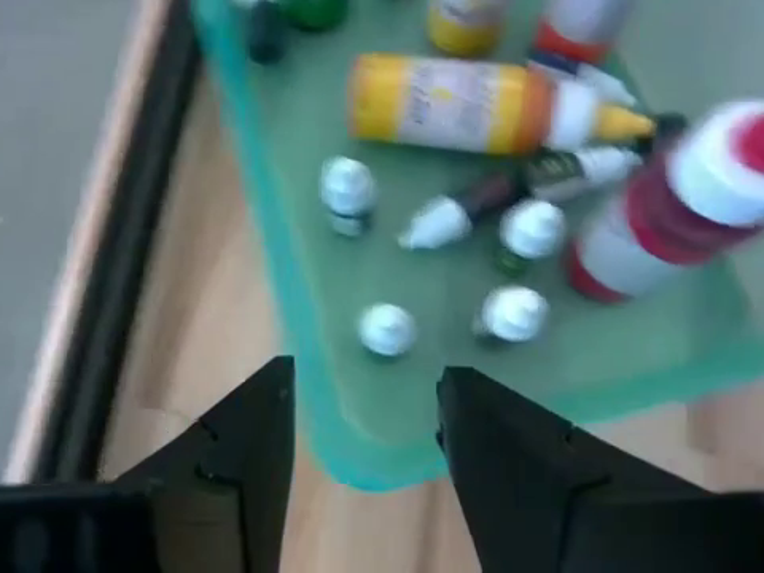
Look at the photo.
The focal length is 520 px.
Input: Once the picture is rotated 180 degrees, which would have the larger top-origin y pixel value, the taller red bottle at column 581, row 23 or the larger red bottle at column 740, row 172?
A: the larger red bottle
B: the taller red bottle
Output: B: the taller red bottle
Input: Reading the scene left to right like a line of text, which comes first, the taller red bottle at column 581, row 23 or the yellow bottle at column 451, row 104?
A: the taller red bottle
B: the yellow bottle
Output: B: the yellow bottle
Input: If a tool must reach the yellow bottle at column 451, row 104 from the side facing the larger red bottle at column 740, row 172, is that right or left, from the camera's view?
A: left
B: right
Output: B: right
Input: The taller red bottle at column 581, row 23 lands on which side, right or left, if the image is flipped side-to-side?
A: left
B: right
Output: A: left
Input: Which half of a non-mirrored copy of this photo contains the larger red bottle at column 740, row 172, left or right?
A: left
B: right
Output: B: right
